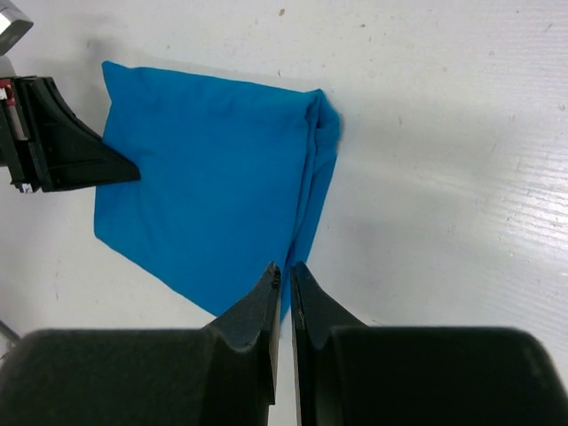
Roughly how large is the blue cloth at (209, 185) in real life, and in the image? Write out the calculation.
Physical size: about 19.9 cm
Opposite edges: (194, 301), (223, 80)
Size in the image = sqrt((223 - 194)^2 + (301 - 80)^2) = 223 px
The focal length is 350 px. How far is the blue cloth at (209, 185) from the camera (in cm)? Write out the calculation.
Distance = focal length * physical size / size in the image = 350 * 19.9 / 223 = 31.2 cm
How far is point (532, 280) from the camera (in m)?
0.213
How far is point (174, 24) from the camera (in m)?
0.338
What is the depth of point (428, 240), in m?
0.241
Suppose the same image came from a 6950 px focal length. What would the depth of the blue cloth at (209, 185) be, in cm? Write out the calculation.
Distance = focal length * physical size / size in the image = 6950 * 19.9 / 223 = 620.2 cm
